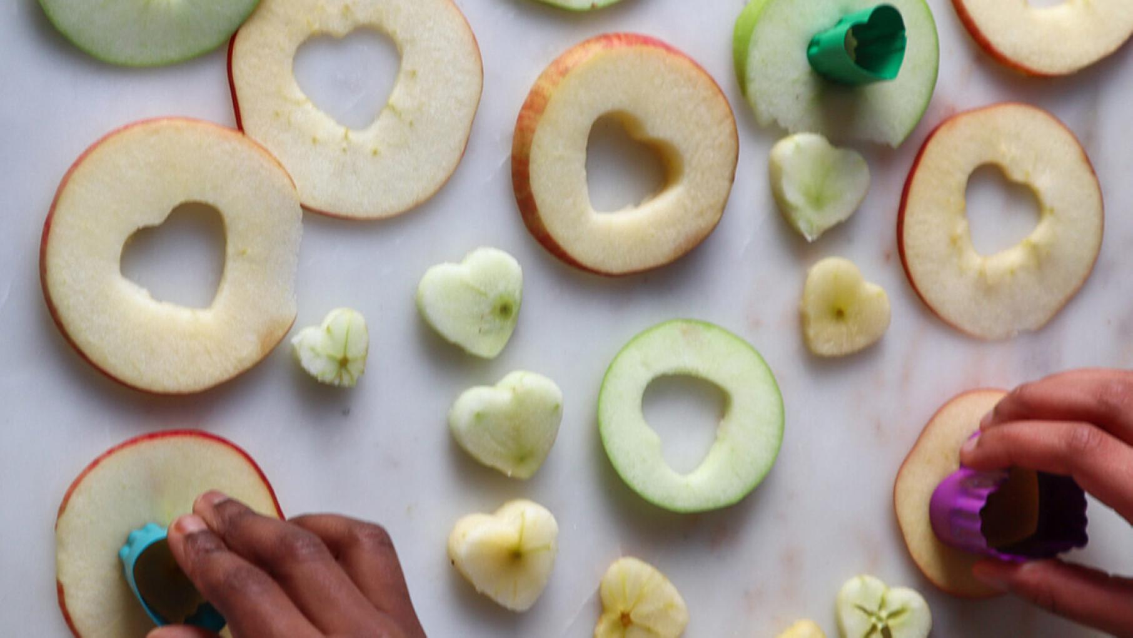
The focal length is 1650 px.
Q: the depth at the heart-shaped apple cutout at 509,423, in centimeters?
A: 44.9 centimeters
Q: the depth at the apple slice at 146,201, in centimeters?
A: 42.5 centimeters
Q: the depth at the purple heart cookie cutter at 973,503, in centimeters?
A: 47.0 centimeters
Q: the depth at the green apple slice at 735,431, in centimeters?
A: 47.1 centimeters
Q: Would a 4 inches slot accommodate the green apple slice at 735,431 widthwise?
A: yep
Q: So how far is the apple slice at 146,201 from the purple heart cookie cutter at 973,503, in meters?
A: 0.243 meters
